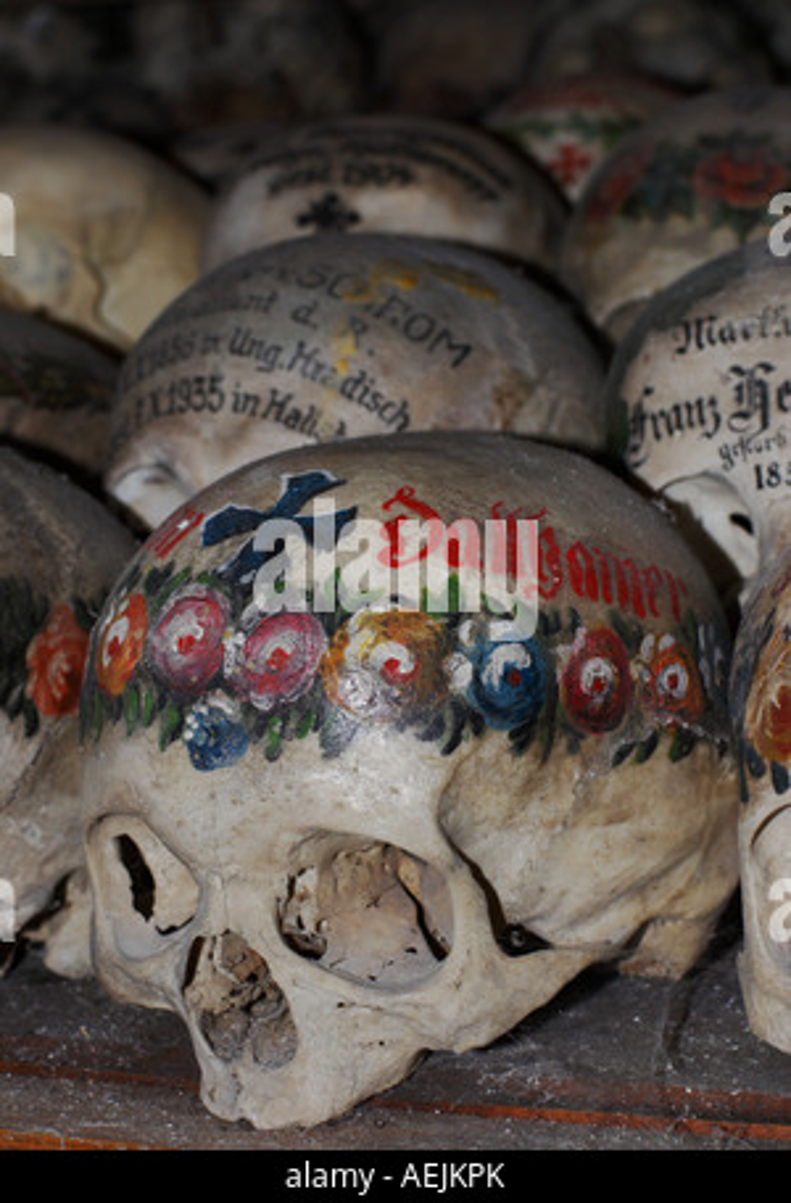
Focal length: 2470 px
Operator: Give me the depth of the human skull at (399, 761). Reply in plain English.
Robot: Somewhere near 56.0 cm.
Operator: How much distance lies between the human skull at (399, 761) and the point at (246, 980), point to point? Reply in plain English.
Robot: My estimate is 7.7 cm.
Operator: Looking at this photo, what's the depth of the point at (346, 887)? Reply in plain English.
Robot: That's 60.2 cm.
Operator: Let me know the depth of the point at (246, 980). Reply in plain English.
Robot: Somewhere near 59.8 cm.
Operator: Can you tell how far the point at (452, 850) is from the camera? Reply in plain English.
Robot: 56.4 cm, roughly.
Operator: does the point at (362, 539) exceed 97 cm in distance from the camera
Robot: No.
